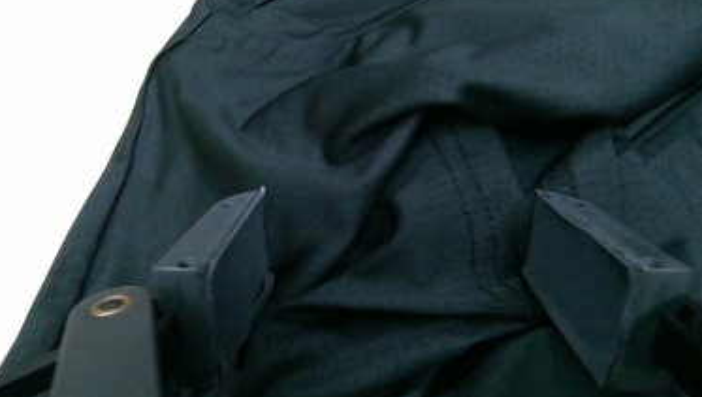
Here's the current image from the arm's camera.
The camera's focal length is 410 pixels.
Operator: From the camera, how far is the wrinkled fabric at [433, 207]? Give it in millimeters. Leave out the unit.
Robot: 105
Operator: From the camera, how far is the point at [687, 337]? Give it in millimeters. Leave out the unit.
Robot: 61
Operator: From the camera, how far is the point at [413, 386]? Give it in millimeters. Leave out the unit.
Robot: 90
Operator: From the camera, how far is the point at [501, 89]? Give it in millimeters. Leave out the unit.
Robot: 116
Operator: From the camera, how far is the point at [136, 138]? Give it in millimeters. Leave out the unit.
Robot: 147
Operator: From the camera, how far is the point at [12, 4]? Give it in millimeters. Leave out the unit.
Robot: 190
